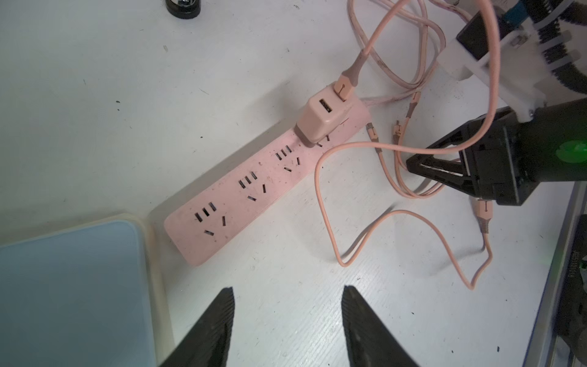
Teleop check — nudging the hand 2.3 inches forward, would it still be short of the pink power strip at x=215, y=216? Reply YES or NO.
YES

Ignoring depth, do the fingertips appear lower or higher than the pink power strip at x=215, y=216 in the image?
The fingertips are lower in the image.

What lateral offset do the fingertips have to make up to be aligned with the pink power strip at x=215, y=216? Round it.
Approximately 0.06 meters left.

